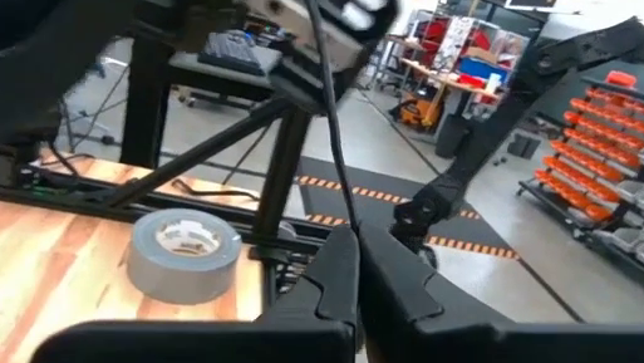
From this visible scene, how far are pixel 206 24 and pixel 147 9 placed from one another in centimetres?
1.9

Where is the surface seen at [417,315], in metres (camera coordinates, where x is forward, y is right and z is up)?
(0.061, 0.014, -0.020)

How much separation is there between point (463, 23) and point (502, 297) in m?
3.677

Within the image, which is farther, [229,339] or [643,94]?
[643,94]

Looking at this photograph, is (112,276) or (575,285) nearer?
(112,276)

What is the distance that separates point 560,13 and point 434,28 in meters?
1.391

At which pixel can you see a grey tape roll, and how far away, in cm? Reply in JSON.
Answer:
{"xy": [181, 254], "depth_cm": 50.3}

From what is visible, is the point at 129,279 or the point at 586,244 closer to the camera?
the point at 129,279

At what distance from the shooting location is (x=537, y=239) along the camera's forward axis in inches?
122.37

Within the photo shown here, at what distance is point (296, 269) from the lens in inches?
26.25

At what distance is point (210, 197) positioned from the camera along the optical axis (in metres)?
0.720

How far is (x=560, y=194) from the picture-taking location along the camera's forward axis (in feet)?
11.716

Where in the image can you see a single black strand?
[335,131]

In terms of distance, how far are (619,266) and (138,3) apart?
12.365 ft

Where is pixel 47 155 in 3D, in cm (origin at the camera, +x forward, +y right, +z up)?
(60.4, -41.5, 4.0)

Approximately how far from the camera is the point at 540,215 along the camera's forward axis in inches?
144.92

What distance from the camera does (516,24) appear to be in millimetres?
4727

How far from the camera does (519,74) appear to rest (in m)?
0.564

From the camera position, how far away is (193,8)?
13.3 cm
